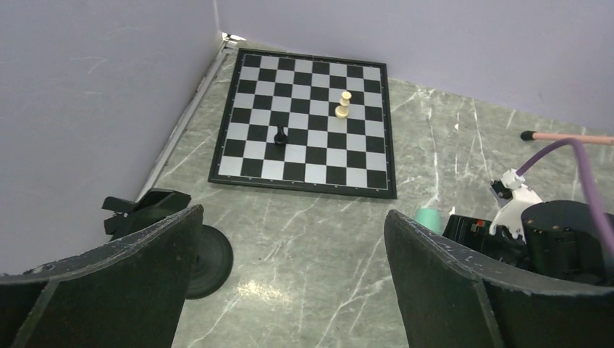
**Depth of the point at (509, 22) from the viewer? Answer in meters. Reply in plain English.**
The point at (509, 22) is at a depth of 0.539 meters.

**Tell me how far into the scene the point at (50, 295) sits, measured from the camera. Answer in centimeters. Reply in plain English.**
Measured from the camera, the point at (50, 295) is 6.0 centimeters away.

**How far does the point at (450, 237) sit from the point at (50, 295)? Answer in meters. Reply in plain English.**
The actual distance between the point at (50, 295) and the point at (450, 237) is close to 0.405 meters.

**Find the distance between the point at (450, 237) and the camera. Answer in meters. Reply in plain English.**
The camera sees the point at (450, 237) at a depth of 0.389 meters.

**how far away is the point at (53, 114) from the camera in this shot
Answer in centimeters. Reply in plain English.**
The point at (53, 114) sits 34.7 centimeters from the camera.

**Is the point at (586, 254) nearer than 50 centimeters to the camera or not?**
yep

